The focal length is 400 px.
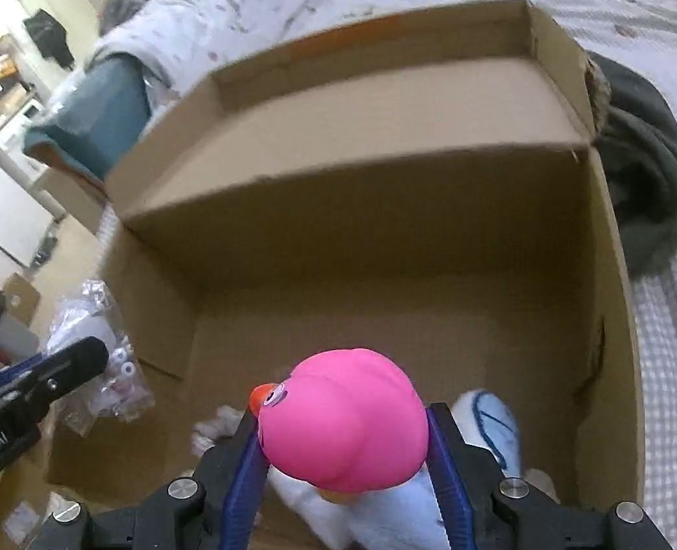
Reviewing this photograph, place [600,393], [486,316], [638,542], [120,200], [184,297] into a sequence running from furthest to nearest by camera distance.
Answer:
[184,297] > [120,200] > [486,316] > [600,393] > [638,542]

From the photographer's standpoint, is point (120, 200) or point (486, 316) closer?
point (486, 316)

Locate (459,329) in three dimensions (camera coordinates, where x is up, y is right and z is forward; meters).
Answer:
(-0.032, 0.071, 0.226)

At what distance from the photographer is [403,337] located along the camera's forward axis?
0.24 metres

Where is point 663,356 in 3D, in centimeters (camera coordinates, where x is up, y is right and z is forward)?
(-4.2, 18.6, 16.9)

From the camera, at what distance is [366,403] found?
0.316 ft

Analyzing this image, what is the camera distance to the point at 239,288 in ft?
1.02

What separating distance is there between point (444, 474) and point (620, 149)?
223mm

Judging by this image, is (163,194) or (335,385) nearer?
(335,385)

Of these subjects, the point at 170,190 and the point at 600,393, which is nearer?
the point at 600,393

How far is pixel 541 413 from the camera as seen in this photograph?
18.2cm

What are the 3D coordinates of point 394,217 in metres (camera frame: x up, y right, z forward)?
(0.030, 0.029, 0.205)

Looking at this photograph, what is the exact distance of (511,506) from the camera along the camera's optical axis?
64mm

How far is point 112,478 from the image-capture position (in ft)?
0.69

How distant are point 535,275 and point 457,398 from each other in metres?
0.09

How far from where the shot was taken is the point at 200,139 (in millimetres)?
319

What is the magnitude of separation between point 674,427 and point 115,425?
0.34m

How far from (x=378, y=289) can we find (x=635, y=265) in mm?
168

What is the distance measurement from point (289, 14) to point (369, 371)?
0.97 meters

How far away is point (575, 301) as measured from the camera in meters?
0.19

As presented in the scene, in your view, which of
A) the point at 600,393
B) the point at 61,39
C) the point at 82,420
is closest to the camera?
the point at 600,393

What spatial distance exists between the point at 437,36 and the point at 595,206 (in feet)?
0.69

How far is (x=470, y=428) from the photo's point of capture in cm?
15.5
